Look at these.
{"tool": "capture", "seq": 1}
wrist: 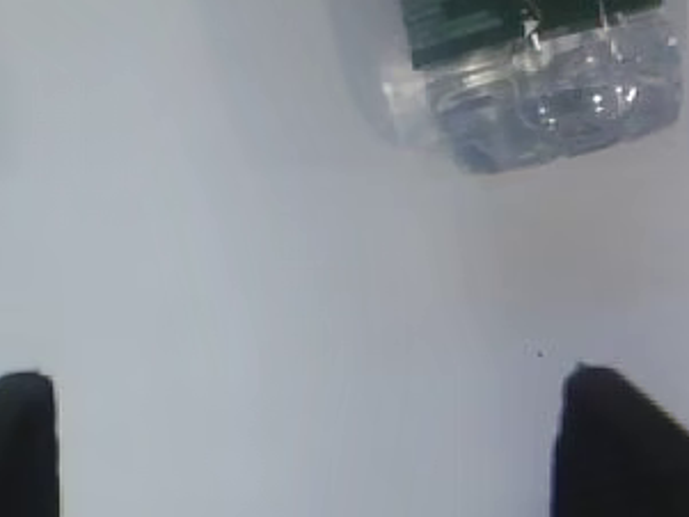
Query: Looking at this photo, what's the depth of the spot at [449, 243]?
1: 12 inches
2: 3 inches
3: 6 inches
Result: 1: 12 inches
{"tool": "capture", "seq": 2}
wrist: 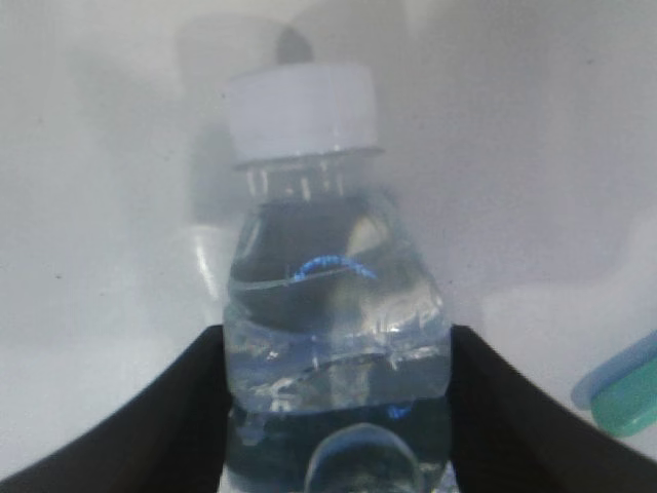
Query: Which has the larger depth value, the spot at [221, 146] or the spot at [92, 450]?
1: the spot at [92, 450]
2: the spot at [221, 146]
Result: 2: the spot at [221, 146]
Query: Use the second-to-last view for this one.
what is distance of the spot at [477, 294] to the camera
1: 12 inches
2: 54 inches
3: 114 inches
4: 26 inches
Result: 1: 12 inches
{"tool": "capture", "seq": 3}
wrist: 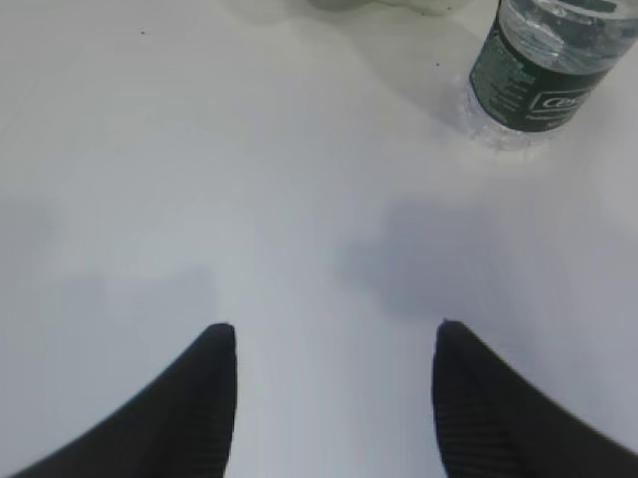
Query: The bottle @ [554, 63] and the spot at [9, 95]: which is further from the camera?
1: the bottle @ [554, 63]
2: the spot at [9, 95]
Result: 2: the spot at [9, 95]
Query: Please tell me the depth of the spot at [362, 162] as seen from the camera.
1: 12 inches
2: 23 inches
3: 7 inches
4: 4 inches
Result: 1: 12 inches
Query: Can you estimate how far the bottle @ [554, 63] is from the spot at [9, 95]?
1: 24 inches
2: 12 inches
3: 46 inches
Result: 2: 12 inches
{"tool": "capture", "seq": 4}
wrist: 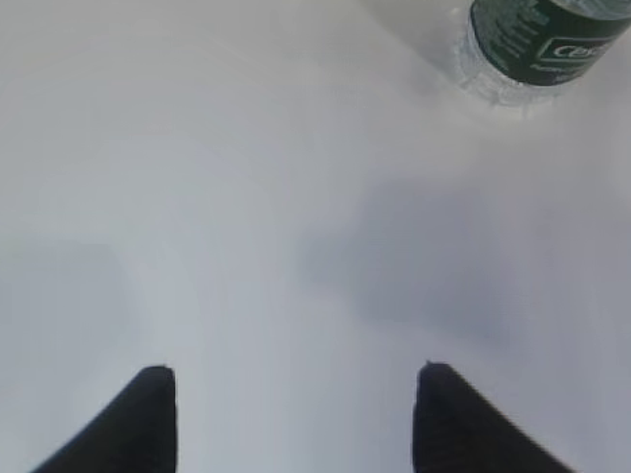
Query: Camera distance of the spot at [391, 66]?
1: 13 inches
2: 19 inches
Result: 1: 13 inches
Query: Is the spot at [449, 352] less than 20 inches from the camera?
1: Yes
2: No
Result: 1: Yes
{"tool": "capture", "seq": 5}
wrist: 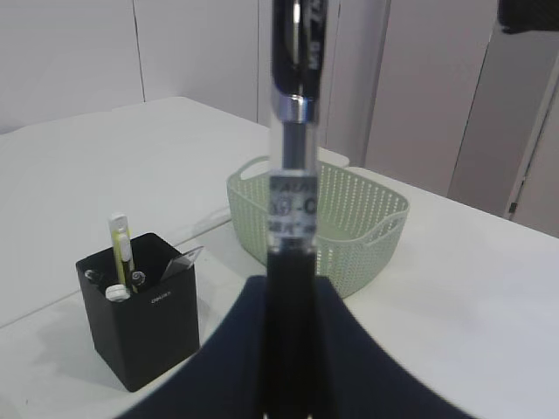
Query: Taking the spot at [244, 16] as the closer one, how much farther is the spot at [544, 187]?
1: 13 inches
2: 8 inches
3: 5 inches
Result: 2: 8 inches
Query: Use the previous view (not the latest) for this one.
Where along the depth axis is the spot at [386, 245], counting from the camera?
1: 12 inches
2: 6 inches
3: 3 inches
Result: 1: 12 inches
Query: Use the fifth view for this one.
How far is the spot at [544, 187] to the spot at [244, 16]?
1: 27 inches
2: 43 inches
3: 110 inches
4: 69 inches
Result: 2: 43 inches
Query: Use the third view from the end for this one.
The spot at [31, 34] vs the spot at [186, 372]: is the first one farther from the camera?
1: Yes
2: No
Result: 1: Yes
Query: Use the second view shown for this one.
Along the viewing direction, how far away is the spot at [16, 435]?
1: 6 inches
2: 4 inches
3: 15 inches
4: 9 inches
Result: 1: 6 inches
